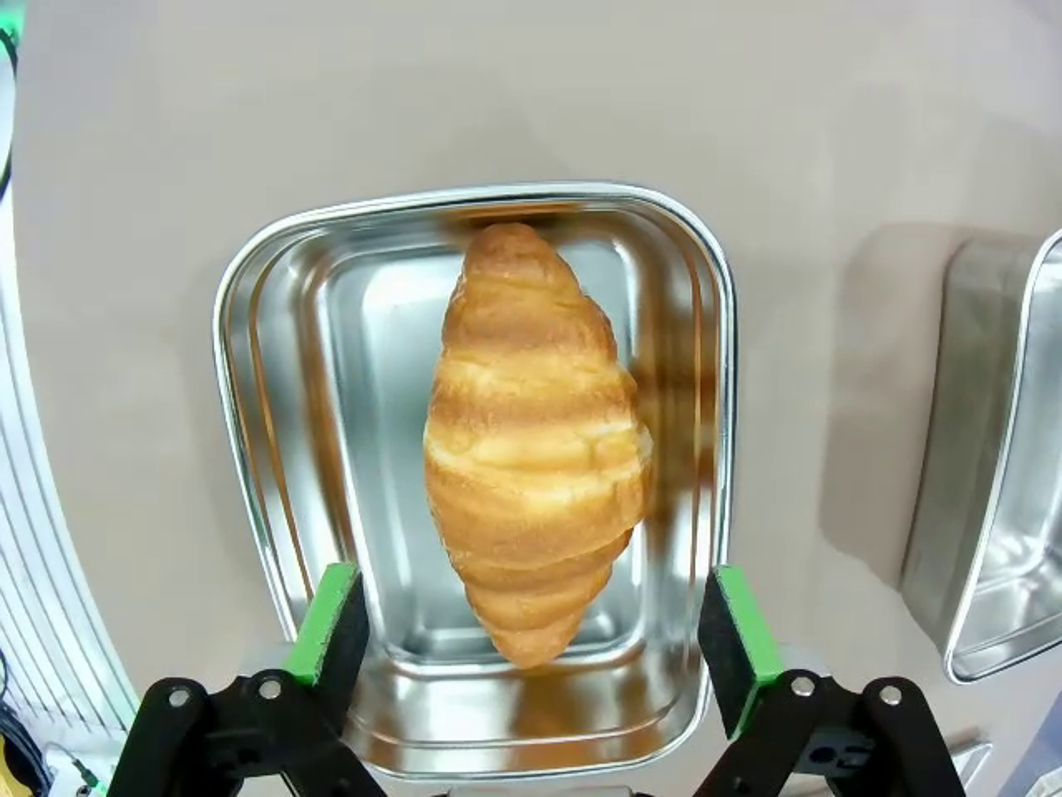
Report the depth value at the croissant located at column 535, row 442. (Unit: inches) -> 5.9 inches.
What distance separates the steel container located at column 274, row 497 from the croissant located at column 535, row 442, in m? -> Around 0.075 meters, point to point.
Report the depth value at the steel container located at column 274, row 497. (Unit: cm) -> The steel container located at column 274, row 497 sits about 15.6 centimeters away.
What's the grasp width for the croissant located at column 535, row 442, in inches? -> I'd estimate 2.5 inches.
